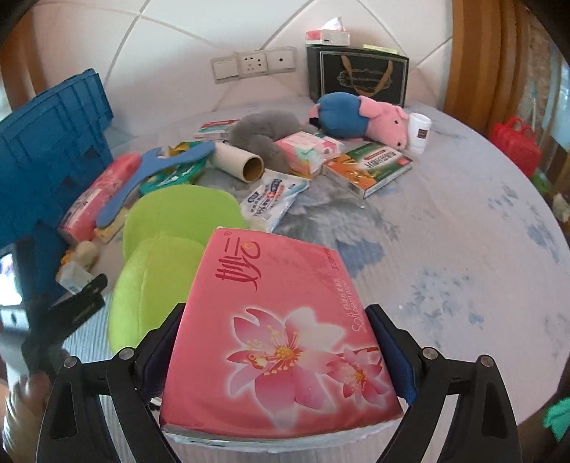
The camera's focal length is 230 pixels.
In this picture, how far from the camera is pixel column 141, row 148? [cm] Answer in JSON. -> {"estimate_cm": 54.3}
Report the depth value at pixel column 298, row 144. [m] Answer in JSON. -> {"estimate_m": 0.331}
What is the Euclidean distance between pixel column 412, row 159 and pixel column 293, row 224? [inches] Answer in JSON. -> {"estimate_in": 11.0}
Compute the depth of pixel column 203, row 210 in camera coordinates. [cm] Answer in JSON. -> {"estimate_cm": 20.5}
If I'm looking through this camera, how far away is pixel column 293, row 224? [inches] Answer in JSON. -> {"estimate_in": 11.4}
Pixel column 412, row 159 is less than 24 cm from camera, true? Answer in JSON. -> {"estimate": false}
